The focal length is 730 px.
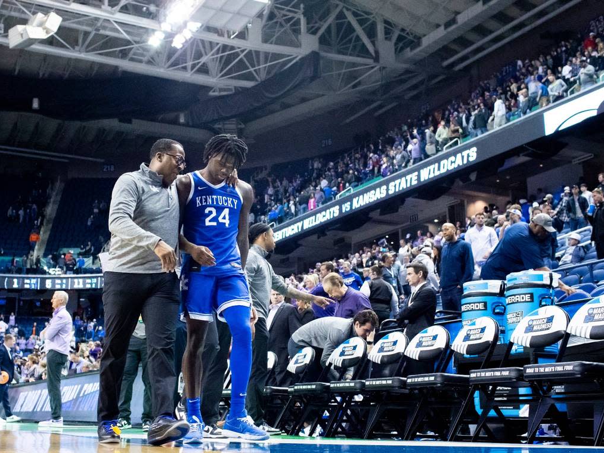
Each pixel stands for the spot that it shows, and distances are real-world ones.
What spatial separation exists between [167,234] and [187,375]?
0.81 meters

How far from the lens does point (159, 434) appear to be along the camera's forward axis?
3.41 m

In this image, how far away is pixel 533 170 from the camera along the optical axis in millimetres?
19747

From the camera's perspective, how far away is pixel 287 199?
27499 mm

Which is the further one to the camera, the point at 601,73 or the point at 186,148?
the point at 186,148

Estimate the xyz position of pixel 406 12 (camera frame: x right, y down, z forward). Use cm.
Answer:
(316, -648, 2199)

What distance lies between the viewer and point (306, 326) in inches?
273

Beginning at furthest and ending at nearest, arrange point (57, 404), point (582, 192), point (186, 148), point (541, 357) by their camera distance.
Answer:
point (186, 148) > point (582, 192) > point (57, 404) > point (541, 357)

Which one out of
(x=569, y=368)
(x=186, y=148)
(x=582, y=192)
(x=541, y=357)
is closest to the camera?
(x=569, y=368)

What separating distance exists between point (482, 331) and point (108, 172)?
1308 inches

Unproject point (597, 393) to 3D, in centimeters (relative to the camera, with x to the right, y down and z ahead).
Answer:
(170, 96, 418)

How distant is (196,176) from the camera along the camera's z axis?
4151 millimetres

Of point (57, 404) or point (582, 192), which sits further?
point (582, 192)

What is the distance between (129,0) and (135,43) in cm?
414

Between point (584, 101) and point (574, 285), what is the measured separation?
6.78 m

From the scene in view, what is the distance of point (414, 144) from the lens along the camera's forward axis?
20319mm

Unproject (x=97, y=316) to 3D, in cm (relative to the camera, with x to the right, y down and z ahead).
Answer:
(-942, 416, 3348)

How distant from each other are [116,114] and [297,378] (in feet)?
68.9

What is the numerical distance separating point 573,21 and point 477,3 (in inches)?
107

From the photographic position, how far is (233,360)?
400 cm

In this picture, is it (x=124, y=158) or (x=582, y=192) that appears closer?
(x=582, y=192)

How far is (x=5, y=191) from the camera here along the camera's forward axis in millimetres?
35377

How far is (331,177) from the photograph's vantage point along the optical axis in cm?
2567
